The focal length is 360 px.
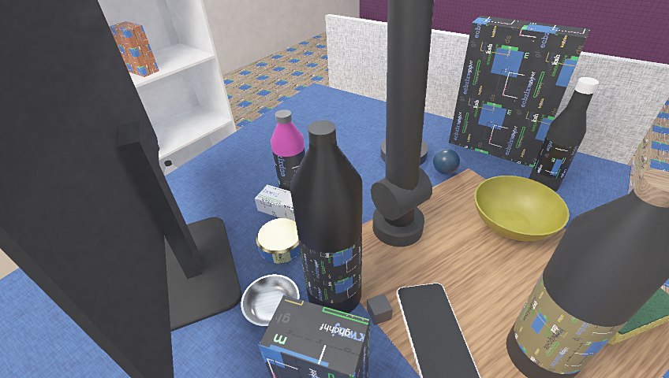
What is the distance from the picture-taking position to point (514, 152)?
81.1 cm

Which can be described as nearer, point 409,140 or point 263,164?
point 409,140

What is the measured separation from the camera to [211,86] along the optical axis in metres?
1.619

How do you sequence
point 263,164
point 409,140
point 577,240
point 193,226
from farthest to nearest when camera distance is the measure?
point 263,164
point 193,226
point 409,140
point 577,240

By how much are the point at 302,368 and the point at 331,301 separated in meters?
0.164

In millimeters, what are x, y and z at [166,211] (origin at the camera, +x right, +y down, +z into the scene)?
(-240, 32, 511)

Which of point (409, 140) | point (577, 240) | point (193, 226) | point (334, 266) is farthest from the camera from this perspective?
point (193, 226)

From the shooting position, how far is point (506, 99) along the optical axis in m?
0.755

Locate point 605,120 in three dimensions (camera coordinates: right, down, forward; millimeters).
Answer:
(655, -167, 867)

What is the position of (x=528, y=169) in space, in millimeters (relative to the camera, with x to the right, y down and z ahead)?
(434, -43, 803)

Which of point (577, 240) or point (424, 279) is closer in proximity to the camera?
point (577, 240)

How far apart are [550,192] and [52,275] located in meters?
0.733

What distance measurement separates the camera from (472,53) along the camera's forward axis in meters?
0.743

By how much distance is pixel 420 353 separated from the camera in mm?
497

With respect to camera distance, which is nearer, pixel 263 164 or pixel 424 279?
pixel 424 279

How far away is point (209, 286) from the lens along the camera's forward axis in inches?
23.39

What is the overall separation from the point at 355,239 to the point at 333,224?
0.181ft

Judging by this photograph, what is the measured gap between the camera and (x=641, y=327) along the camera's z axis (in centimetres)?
49.2

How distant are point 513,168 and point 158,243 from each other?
0.731m

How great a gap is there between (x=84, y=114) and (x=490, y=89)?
0.722m

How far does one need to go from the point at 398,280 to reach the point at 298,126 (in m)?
0.550

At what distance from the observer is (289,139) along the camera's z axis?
675 millimetres

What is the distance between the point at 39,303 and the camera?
0.595 meters
